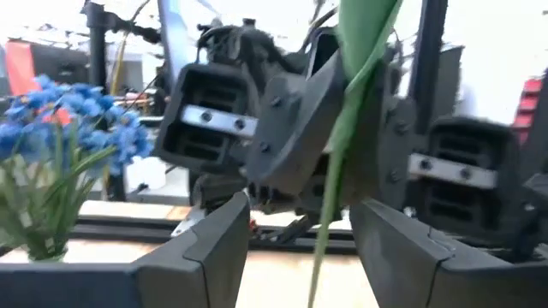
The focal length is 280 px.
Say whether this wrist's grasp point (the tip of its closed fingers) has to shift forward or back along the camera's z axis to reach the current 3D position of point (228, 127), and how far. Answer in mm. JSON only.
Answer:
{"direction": "forward", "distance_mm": 48}

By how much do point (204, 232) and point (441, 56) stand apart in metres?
0.52

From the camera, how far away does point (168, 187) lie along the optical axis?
2.92m

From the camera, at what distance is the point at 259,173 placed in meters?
0.13

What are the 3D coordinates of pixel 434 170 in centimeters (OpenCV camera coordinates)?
(8.4, 0.8, 14.6)

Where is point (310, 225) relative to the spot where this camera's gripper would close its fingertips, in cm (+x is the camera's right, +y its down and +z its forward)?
(5.7, 11.8, 44.2)

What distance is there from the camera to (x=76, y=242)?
0.54 meters

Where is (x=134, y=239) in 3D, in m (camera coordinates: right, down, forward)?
(-0.289, 0.169, 0.559)

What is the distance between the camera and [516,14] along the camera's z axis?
3437 millimetres

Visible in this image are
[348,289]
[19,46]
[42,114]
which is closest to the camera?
[42,114]

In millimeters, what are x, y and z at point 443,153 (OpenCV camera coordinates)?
(96, -2, 157)

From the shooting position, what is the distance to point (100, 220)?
60.6 centimetres

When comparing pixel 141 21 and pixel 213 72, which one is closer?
pixel 213 72

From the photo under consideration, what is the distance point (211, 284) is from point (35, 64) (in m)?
4.18

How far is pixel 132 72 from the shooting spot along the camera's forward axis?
425.8 cm

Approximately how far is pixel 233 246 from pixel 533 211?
2.203 ft

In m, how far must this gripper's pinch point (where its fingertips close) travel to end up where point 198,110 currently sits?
0.09

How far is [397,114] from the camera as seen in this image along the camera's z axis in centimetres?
13.5

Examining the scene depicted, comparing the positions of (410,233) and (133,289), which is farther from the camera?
(410,233)

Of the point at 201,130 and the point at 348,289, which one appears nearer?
the point at 201,130

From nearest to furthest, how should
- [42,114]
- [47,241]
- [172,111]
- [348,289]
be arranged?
[172,111] → [42,114] → [47,241] → [348,289]

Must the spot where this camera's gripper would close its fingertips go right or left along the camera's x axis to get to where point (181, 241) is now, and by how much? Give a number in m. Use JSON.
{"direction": "left", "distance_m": 0.033}

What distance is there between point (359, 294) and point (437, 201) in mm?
356

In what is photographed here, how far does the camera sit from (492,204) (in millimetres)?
139

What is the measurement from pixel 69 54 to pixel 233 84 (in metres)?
4.17

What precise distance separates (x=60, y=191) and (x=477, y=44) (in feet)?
15.40

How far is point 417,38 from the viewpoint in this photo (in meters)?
0.46
